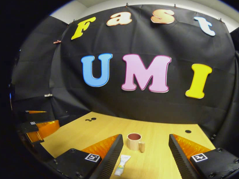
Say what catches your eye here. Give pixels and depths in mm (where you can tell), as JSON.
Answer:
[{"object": "toothpaste", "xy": [122, 164]}, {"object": "cup", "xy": [134, 142], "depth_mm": 385}]

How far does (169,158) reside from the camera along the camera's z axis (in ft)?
0.938

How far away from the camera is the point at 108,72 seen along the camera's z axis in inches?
29.21

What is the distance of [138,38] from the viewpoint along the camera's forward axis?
0.594 m

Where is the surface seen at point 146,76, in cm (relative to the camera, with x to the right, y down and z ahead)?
(19.1, -10.6, 64.1)

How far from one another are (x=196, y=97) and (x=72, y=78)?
118.6 cm

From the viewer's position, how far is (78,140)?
1.621ft

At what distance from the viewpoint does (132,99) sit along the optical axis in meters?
0.731

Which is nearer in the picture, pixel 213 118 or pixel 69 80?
pixel 213 118

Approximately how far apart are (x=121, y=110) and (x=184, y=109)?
1.763ft

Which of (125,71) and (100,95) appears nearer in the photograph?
(125,71)

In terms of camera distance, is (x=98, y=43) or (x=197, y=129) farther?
(x=98, y=43)

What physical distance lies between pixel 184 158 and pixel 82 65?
3.108 feet

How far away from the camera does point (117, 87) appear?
2.462 ft

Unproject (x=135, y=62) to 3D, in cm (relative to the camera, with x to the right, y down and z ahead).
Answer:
(11.1, -22.2, 64.6)

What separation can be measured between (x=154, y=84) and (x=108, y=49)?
48.2cm

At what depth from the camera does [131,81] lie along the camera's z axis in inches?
27.14

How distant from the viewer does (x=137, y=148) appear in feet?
1.291
